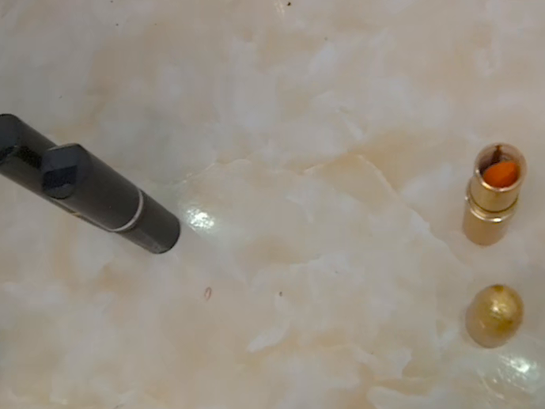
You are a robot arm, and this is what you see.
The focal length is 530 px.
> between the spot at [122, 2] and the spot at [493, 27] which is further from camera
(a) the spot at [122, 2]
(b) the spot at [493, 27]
(a)
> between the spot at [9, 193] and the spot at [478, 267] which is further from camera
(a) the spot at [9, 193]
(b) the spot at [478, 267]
(a)
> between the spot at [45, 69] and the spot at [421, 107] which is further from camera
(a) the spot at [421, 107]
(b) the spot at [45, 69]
(b)
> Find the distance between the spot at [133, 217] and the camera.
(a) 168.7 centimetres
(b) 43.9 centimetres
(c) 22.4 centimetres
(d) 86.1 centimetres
(c)
